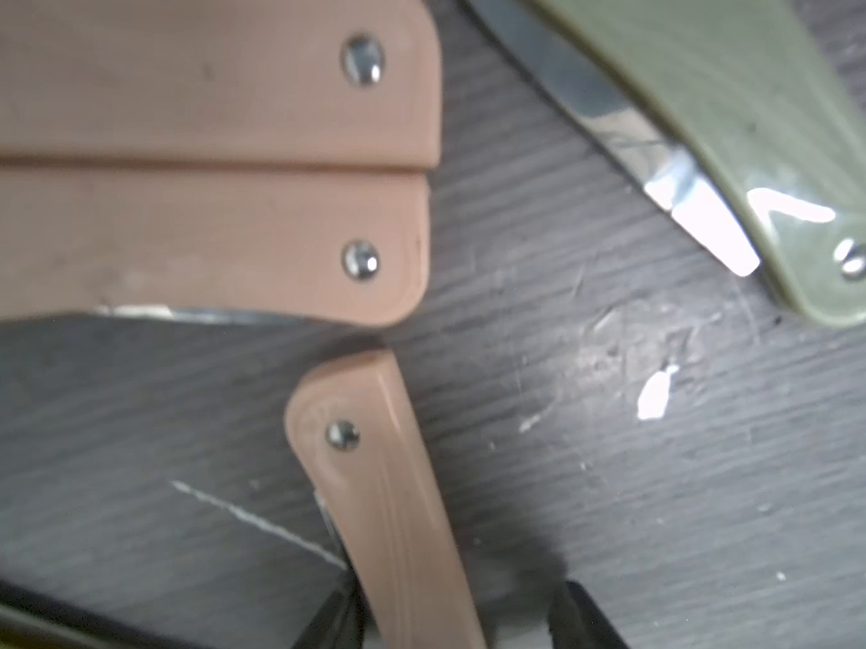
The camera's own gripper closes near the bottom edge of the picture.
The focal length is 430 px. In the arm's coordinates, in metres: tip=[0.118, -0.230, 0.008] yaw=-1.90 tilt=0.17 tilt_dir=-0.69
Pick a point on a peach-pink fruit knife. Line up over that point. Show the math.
Peach-pink fruit knife: at (391, 528)
Going straight down, the gripper lands at: (451, 608)
Gap right in the picture ≈ -0.012 m
Gap up in the picture ≈ 0.026 m
Picture right, in the arm's axes = (cos(yaw), sin(yaw)) = (cos(-1.90), sin(-1.90)) = (-0.323, -0.946)
Picture up, in the arm's axes = (-sin(yaw), cos(yaw)) = (0.946, -0.323)
Move = gap right × picture right + gap up × picture up = -0.012 × (-0.323, -0.946) + 0.026 × (0.946, -0.323) = (0.028, 0.003) m
New position = tip + move = (0.118, -0.230) + (0.028, 0.003) = (0.146, -0.227) m
Length of the move = √(0.028² + 0.003²) = 0.028 m
Already lined up (within 0.02 m)? 0.028 ≥ 0.02, so no
